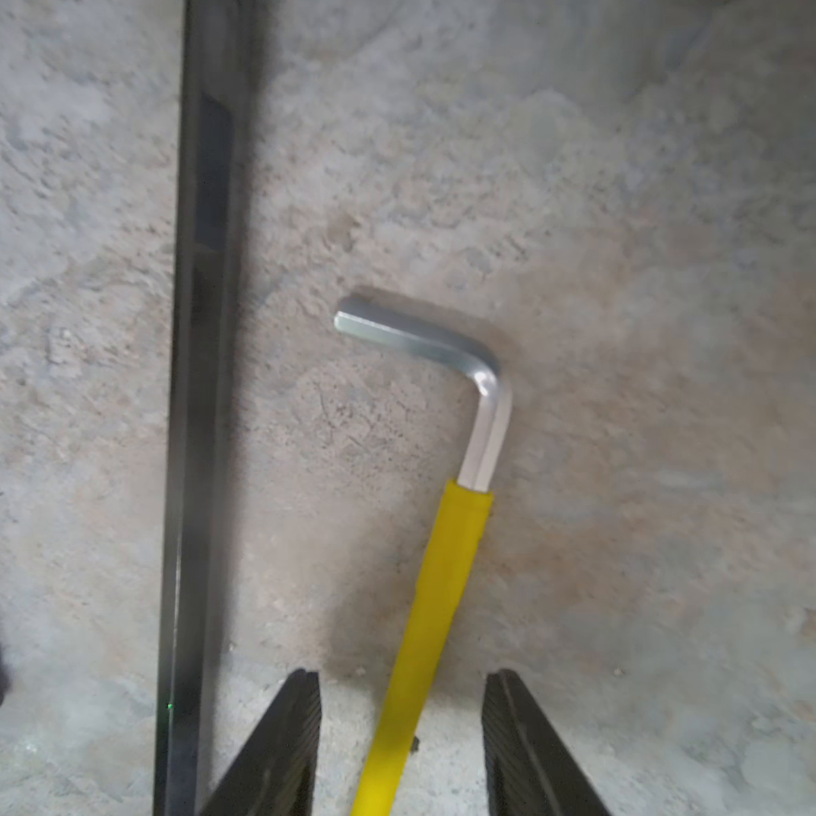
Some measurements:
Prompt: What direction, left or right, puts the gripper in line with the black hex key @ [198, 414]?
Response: left

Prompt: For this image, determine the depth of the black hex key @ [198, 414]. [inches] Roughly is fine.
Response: 4 inches

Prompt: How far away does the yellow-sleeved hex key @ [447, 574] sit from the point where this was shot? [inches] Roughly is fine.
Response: 4 inches

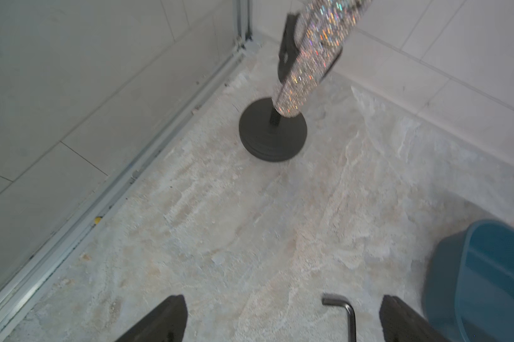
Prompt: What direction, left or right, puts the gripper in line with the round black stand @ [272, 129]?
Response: left

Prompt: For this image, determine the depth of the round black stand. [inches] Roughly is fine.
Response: 13 inches

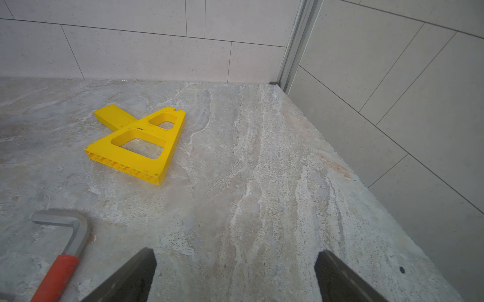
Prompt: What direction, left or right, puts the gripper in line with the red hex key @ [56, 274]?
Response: left

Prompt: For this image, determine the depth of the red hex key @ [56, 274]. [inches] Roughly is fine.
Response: 5 inches

